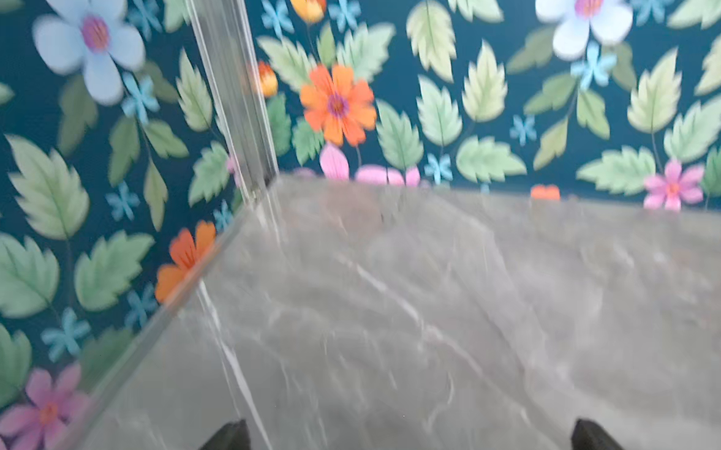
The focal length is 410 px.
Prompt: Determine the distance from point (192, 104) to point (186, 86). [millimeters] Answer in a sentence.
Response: The estimated distance from point (186, 86) to point (192, 104) is 18 mm.

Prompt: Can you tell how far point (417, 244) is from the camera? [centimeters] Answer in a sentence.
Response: The camera is separated from point (417, 244) by 38.8 cm.

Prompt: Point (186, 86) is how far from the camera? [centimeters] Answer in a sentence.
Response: Point (186, 86) sits 43.3 cm from the camera.

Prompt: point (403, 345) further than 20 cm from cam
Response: Yes

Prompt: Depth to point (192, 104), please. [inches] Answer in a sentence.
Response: Point (192, 104) appears at a camera distance of 17.4 in.

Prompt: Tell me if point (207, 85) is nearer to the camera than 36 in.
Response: Yes

